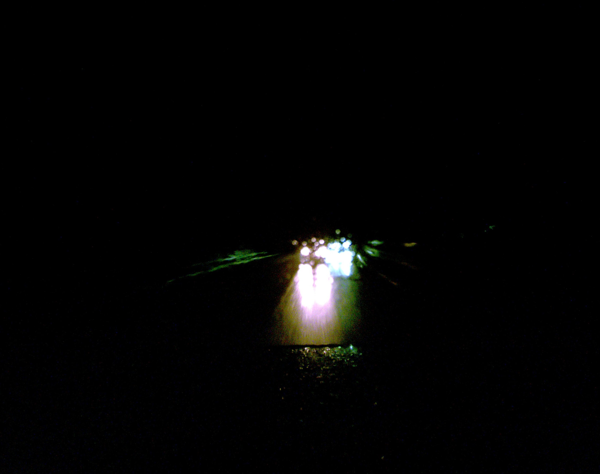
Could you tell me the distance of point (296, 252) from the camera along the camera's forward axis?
84.9ft

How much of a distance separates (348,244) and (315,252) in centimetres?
1432

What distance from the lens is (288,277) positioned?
896 cm

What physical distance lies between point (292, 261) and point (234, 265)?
414 centimetres

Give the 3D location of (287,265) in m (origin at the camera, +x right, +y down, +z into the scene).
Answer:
(-0.83, 1.60, 12.80)

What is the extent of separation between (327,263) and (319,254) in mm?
1422

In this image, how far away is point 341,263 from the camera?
46.6 ft

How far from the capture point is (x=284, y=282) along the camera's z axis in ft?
26.7

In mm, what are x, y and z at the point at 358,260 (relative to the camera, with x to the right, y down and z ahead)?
(4044, 1528, 14922)

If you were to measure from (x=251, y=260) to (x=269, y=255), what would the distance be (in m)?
4.27

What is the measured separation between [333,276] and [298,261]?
576 cm

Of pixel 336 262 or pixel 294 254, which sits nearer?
pixel 336 262

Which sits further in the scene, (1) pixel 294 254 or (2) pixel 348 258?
(1) pixel 294 254

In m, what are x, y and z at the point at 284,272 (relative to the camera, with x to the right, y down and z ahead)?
(-0.83, 1.64, 10.42)

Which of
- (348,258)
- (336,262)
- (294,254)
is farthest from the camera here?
(294,254)

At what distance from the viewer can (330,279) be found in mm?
9010

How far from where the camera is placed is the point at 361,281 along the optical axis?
8240 mm

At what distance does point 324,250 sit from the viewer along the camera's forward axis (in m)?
15.6

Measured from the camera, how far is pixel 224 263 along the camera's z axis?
14479mm

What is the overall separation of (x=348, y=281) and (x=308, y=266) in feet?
16.7

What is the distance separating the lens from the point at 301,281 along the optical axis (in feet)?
28.6

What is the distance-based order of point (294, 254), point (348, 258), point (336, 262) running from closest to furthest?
point (336, 262), point (348, 258), point (294, 254)
